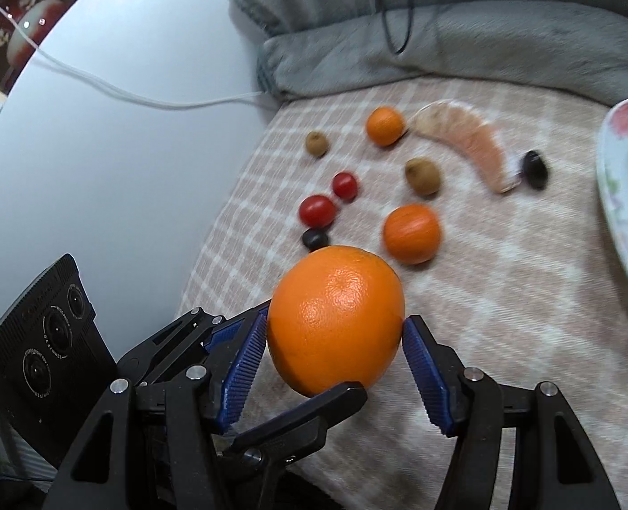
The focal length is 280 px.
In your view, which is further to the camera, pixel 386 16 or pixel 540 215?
pixel 386 16

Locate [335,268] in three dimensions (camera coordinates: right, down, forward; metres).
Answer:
(0.008, 0.005, 0.110)

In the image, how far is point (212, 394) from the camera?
0.223ft

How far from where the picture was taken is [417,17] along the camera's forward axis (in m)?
0.18

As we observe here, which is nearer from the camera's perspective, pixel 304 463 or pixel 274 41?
pixel 304 463

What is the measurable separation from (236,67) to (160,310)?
1.307ft

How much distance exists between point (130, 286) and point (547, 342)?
1.540ft

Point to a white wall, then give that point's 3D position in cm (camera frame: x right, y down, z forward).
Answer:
(104, 144), at (-27.8, -14.1, 26.4)

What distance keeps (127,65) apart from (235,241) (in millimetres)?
294

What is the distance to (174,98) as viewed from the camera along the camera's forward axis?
1.008 feet

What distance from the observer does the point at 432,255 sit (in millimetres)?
162

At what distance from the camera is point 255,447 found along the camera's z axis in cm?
7.9

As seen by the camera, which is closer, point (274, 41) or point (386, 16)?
point (386, 16)

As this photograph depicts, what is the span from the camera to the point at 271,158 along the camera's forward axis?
0.35m

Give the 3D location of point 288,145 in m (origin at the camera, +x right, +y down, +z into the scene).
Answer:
(-0.033, -0.139, 0.335)

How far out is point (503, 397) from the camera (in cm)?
6.0

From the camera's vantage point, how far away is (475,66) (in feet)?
0.59

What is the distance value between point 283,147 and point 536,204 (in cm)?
29.7

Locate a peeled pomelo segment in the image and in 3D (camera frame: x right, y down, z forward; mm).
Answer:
(468, 138), at (114, -87, 169)
